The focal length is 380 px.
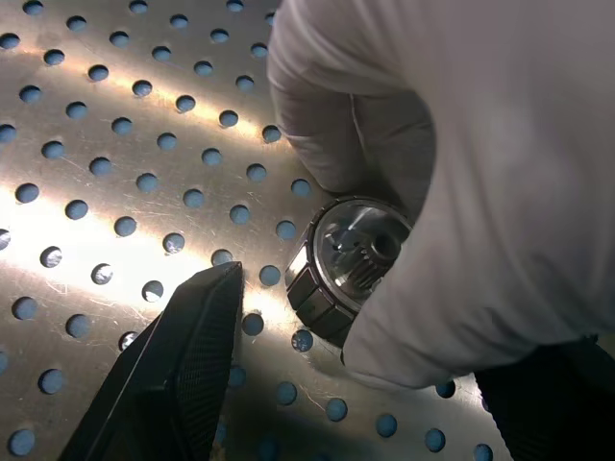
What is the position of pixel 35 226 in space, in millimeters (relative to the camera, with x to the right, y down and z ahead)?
(-79, -1, 111)

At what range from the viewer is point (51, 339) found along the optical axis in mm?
101

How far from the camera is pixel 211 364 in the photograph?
75mm

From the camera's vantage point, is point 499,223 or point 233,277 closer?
point 499,223

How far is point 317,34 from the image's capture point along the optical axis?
0.224ft

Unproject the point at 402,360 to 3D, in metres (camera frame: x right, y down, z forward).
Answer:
(0.018, 0.024, 0.069)

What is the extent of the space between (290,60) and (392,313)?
0.054 m

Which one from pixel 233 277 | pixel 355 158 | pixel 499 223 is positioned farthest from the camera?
pixel 355 158

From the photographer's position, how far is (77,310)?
0.343 feet

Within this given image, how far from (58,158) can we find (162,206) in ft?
0.121

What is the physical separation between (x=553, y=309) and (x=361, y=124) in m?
0.068

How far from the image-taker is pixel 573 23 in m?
0.045

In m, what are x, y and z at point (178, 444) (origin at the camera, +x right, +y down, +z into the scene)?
(-0.020, 0.035, 0.061)

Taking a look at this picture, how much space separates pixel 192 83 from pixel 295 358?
0.100 meters

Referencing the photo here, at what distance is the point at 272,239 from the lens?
0.120m

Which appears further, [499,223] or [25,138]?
[25,138]

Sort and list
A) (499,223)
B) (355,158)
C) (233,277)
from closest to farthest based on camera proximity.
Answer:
(499,223) → (233,277) → (355,158)

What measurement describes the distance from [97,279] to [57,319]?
14 millimetres

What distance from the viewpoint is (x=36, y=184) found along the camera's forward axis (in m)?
0.115

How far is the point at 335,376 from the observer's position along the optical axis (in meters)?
0.107

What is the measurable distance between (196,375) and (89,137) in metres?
0.094

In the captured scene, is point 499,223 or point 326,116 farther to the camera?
point 326,116

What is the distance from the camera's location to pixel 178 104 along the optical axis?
0.132 meters
